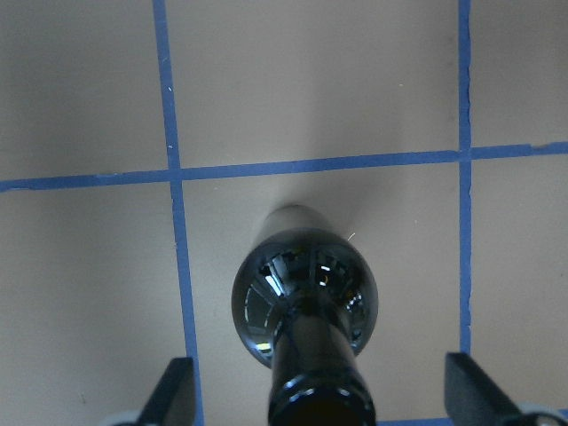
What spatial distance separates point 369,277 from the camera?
0.204m

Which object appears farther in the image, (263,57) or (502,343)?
(502,343)

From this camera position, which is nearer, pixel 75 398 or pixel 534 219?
pixel 534 219

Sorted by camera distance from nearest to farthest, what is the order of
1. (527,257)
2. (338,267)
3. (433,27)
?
(338,267), (433,27), (527,257)

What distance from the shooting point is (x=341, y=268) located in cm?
19.0

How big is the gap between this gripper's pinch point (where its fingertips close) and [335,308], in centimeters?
2.4

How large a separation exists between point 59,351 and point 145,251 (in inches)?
4.83

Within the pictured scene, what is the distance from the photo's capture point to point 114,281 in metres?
0.356

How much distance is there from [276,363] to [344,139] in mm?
240

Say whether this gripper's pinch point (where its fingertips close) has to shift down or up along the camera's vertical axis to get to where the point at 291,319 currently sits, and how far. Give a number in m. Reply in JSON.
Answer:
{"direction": "up", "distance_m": 0.018}

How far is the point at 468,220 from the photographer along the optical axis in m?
0.347

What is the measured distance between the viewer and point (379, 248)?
0.350 metres

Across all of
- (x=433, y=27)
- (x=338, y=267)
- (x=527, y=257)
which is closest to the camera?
(x=338, y=267)

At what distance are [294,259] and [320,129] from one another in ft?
0.573

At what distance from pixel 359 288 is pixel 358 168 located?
167 mm

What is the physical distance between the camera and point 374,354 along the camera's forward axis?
0.363 m

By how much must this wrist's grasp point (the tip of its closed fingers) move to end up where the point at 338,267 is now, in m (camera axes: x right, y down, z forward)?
(0.012, -0.034, 0.030)

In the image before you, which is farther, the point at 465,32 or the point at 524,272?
the point at 524,272

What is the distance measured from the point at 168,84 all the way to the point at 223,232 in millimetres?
129

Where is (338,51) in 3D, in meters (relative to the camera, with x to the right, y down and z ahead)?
(0.039, -0.127, 0.329)

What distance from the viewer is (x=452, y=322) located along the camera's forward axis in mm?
359

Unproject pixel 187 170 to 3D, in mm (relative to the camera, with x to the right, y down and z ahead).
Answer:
(-85, -33, 343)

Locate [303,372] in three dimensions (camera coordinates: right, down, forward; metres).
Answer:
(0.004, 0.043, 0.110)

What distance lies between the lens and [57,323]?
1.185 feet

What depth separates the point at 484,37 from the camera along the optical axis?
0.327 metres

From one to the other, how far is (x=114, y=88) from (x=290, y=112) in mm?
145

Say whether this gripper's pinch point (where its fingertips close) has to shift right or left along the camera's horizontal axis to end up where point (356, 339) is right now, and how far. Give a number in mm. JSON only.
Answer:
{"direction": "right", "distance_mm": 20}
